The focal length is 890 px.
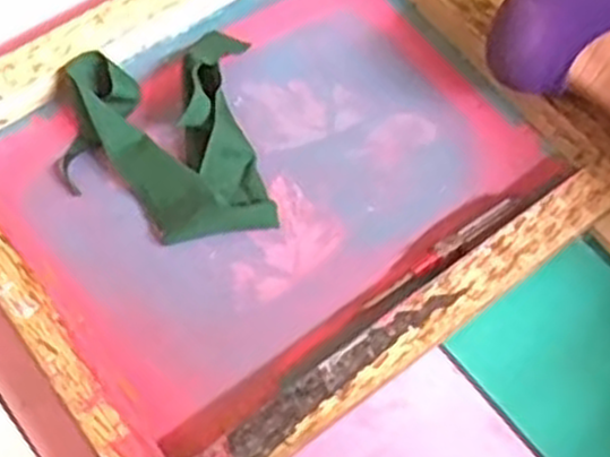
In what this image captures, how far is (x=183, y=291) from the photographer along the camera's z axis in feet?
2.115

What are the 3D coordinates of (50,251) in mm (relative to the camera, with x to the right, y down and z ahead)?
(-186, 17, 639)

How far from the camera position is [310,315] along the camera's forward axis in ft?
2.162

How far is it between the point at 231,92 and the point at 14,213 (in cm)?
19.6

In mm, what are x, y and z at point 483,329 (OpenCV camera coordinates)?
(129, 74, 662)

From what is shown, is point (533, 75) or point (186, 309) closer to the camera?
point (186, 309)

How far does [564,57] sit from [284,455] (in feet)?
1.189

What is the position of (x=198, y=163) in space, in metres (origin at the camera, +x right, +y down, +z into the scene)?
(-0.081, -0.049, 0.670)

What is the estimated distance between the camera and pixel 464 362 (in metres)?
0.656

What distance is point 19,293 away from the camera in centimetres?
59.4

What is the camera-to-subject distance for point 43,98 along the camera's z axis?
0.679 m

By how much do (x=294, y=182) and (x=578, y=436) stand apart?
0.893 ft

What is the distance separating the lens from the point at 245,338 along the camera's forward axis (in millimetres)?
642

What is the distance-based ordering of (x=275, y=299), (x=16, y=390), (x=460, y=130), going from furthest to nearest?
(x=460, y=130), (x=275, y=299), (x=16, y=390)

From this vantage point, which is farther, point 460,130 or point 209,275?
point 460,130

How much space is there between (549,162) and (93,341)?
376 millimetres

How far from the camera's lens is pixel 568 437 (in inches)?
25.15

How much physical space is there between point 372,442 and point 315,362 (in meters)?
0.067

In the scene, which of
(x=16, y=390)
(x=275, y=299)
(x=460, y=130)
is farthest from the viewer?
(x=460, y=130)

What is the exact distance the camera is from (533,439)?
0.638m

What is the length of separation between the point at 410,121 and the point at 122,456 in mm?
348

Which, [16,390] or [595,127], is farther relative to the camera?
[595,127]

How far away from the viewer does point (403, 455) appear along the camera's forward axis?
62.0 cm
